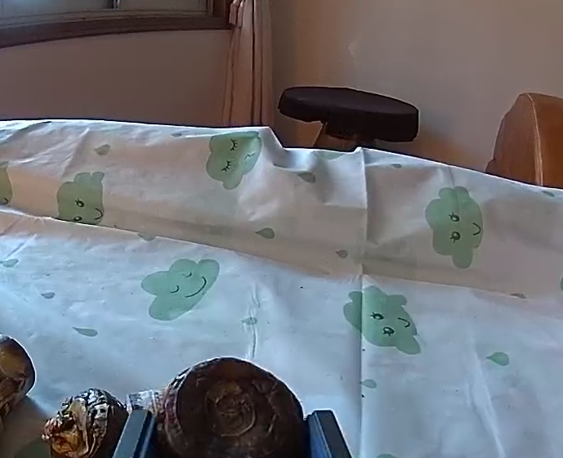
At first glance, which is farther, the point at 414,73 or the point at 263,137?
the point at 414,73

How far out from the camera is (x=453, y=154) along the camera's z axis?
232.1 centimetres

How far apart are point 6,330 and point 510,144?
5.337 feet

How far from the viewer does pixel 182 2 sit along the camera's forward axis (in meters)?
2.031

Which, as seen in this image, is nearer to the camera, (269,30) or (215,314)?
(215,314)

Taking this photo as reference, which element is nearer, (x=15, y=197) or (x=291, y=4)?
(x=15, y=197)

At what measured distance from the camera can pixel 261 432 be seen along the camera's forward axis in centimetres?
10.4

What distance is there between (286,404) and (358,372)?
0.453 feet

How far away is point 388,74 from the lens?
2332 millimetres

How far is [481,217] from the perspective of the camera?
1.158 ft

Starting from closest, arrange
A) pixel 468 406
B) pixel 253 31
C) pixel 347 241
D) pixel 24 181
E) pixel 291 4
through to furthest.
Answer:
pixel 468 406 < pixel 347 241 < pixel 24 181 < pixel 253 31 < pixel 291 4

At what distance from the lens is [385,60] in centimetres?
231.7

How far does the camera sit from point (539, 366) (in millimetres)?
262

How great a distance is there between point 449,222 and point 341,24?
2245 mm

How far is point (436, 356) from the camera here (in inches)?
10.39

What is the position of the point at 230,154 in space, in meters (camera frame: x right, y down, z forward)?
(-0.039, -0.059, 0.392)

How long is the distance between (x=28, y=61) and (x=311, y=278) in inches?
54.88

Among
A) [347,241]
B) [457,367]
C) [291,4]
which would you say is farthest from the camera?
[291,4]

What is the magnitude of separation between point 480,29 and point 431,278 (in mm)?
2155

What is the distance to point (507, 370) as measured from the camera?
25.7 centimetres

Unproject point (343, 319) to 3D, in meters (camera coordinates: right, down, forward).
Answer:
(0.036, 0.051, 0.284)

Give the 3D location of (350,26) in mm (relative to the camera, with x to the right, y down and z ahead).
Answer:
(357, -1002, 2327)

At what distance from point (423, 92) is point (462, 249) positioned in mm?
2134
